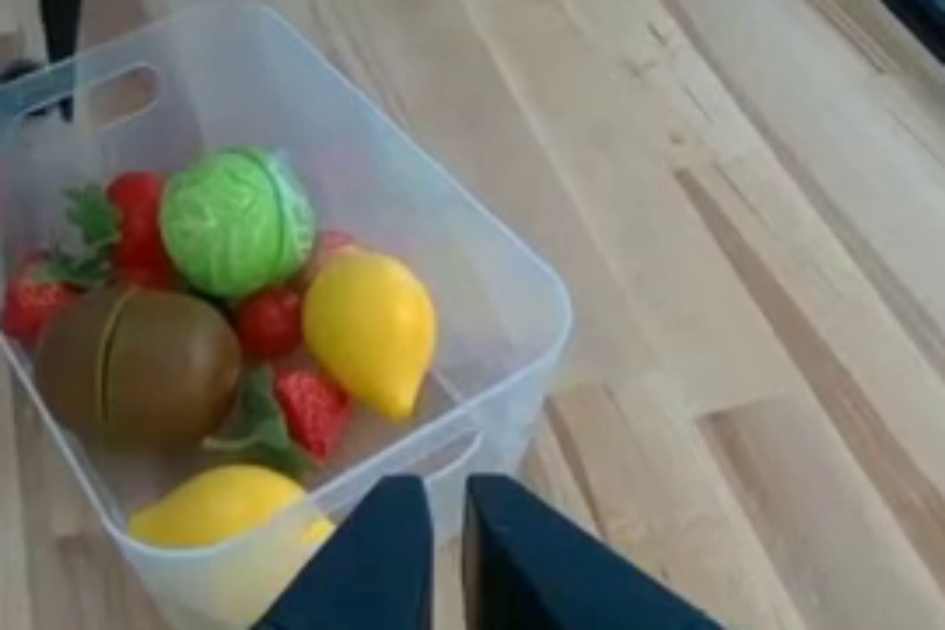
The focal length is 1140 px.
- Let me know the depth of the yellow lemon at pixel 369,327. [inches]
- About 12.9 inches.
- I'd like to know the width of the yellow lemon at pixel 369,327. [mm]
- About 42 millimeters.
